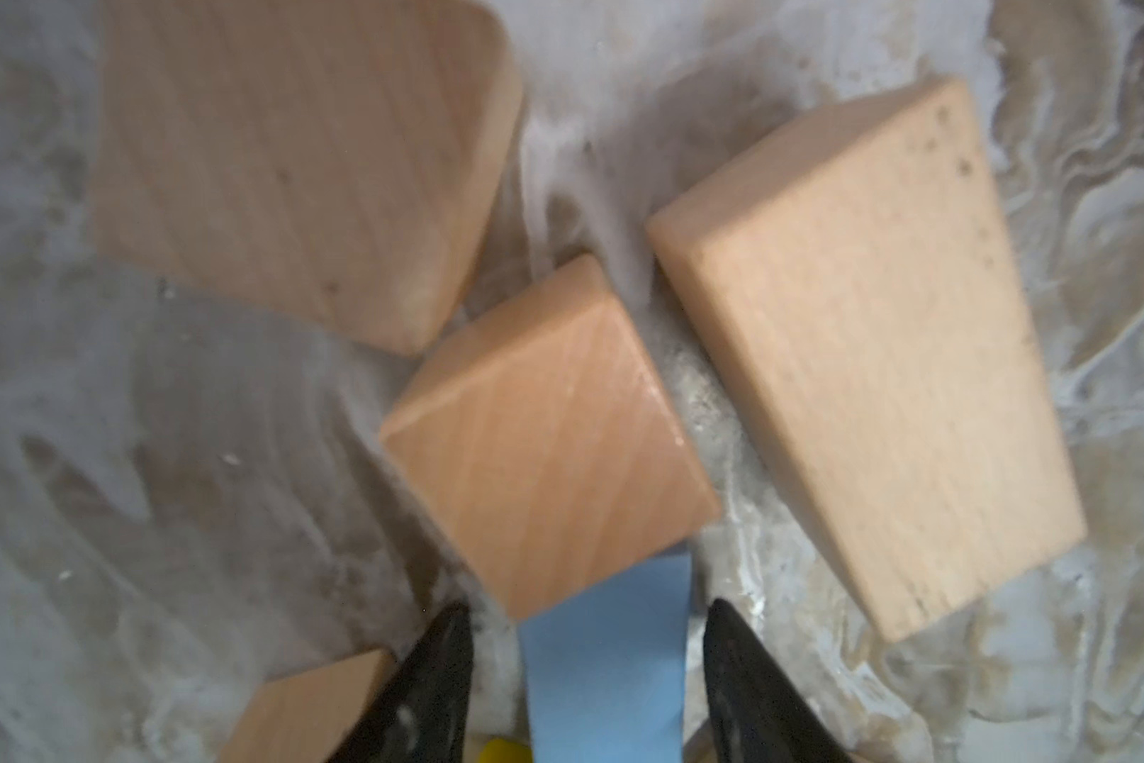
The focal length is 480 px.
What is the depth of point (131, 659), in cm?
9.2
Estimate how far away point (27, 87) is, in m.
0.062
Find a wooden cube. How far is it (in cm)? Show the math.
Location: (541, 451)
Opposite edges: (430, 514), (660, 381)
Size in the image = sqrt((660 - 430)**2 + (514 - 381)**2) = 266 px
Physical size ~ 2.8 cm
Depth = focal length * physical size / size in the image = 480 * 2.8 / 266 = 5.1 cm
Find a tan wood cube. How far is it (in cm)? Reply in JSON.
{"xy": [310, 111], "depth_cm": 3.9}
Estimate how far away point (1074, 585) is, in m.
0.105
